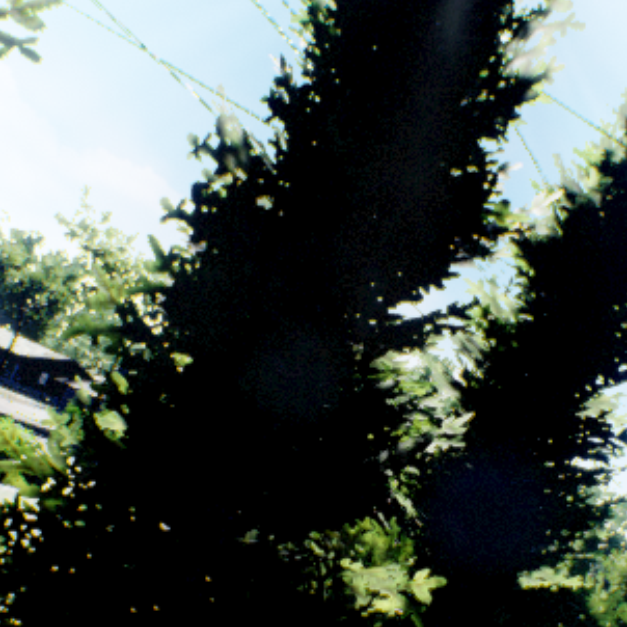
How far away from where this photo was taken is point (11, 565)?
5.27m

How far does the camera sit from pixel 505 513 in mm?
9699

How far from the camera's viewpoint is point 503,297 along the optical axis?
1143cm

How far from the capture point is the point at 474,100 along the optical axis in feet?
26.8

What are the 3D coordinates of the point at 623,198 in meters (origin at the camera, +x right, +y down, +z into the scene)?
(5.05, -1.76, 10.73)

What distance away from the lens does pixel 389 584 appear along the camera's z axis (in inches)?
269

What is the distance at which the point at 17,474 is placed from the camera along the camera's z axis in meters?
6.89

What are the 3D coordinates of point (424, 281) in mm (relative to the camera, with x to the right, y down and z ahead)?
(1205, -273, 7022)

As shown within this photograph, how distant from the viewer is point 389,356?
25.5 ft

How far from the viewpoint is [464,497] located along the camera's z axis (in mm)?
9300

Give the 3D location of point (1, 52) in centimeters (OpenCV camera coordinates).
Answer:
(-187, -152, 469)

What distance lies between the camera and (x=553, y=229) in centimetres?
1183
